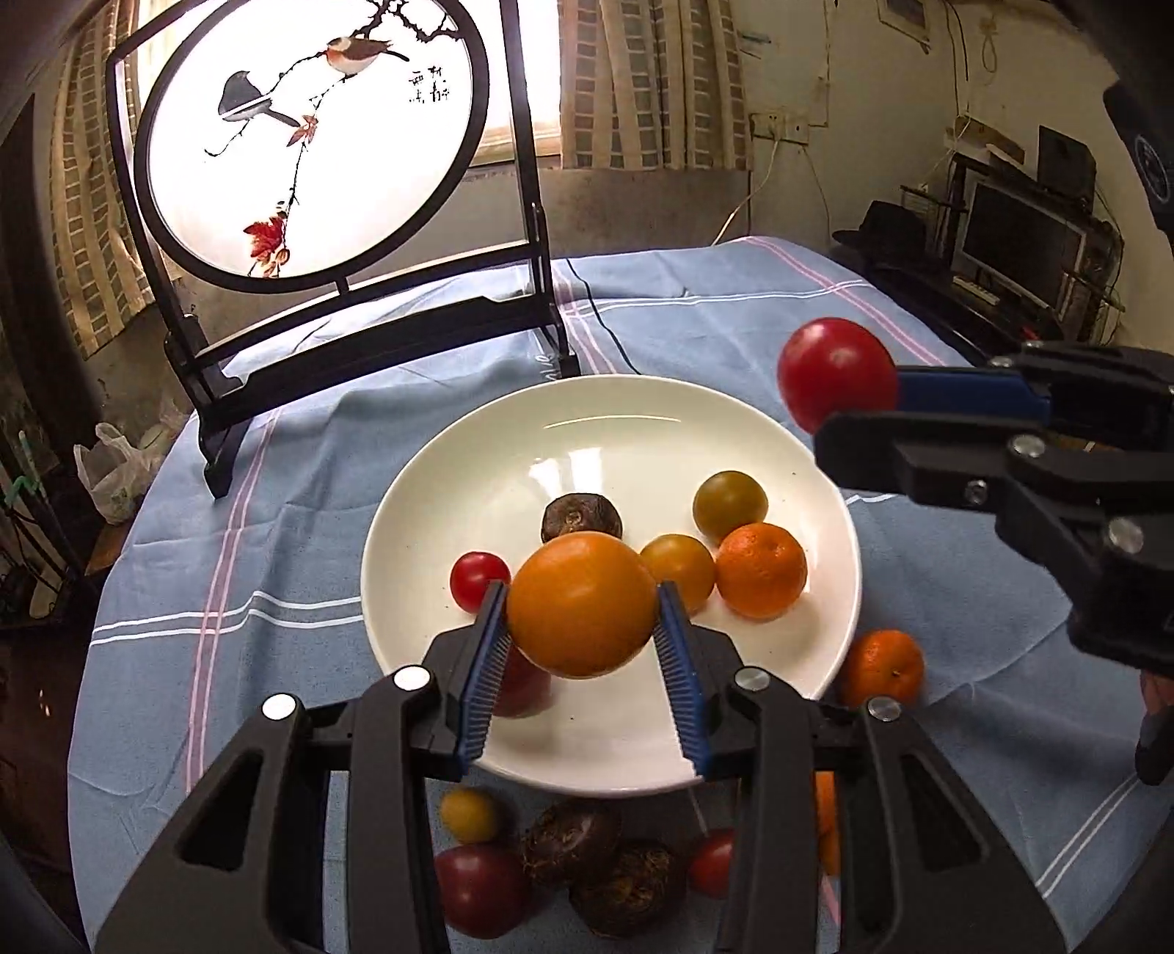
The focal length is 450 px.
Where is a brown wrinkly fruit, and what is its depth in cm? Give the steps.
Position in the image: (580, 514)
Opposite edges: (541, 518), (619, 514)
Size in the image = sqrt((619 - 541)^2 + (518 - 514)^2) = 78 px
Real size: about 4.0 cm
Depth = focal length * real size / size in the image = 450 * 4.0 / 78 = 23.1 cm
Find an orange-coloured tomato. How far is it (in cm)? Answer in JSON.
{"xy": [584, 604], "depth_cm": 9.9}
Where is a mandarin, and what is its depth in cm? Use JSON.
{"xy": [761, 571], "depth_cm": 18.3}
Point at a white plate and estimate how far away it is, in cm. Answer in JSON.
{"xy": [456, 470], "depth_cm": 27.2}
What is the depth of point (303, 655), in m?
0.205
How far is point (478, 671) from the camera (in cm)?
8.1
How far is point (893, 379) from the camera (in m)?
0.083
